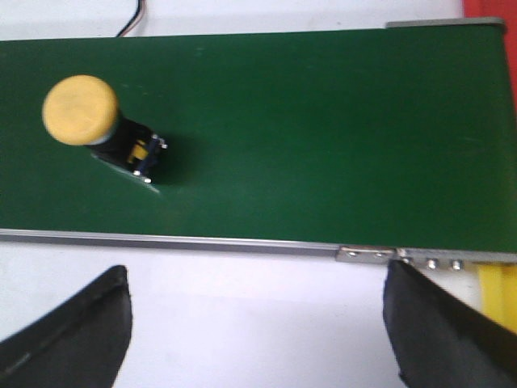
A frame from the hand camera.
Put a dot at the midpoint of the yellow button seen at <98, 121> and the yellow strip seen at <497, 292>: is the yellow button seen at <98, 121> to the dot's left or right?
left
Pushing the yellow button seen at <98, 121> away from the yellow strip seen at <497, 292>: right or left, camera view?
left
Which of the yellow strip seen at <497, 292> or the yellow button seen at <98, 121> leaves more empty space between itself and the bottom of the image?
the yellow button
